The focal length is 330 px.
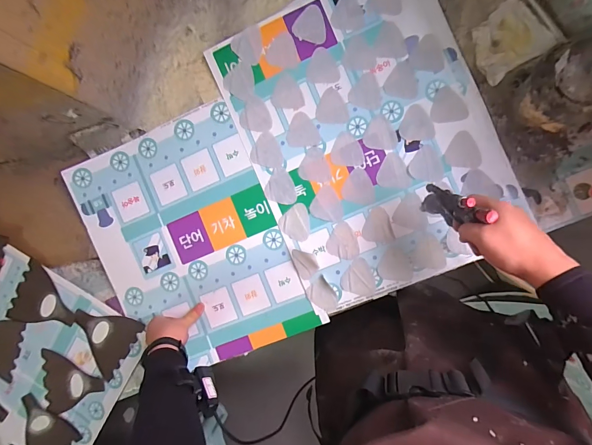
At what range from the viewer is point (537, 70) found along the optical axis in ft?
1.488

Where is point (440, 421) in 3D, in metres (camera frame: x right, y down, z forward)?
(0.118, 0.162, 0.267)

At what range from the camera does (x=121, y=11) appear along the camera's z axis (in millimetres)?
484

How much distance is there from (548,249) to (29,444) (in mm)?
1053

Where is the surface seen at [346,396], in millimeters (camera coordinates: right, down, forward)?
(78, 270, 506)

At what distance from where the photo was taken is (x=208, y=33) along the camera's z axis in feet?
1.987

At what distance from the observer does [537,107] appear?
0.462m

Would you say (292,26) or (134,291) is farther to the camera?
(134,291)

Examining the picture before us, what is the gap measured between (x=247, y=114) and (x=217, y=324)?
1.329 ft

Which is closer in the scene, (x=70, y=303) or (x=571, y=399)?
(x=571, y=399)

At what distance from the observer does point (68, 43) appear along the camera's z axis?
1.440 ft

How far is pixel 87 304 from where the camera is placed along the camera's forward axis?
68.9 centimetres

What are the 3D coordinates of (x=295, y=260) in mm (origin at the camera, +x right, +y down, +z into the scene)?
(-1, 70, 601)

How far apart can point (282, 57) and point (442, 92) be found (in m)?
0.284

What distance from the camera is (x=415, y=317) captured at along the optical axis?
0.497 m

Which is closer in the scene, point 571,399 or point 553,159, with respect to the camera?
point 571,399

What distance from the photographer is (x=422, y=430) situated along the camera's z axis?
25.9 centimetres

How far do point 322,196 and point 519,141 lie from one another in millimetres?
336

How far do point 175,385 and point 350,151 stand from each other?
0.461 m

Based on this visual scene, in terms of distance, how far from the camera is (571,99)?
0.427 metres

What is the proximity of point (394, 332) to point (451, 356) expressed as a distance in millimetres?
147

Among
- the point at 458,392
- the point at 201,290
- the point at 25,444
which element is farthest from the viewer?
the point at 25,444

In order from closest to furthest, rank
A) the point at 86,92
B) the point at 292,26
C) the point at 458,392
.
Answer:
the point at 458,392, the point at 86,92, the point at 292,26
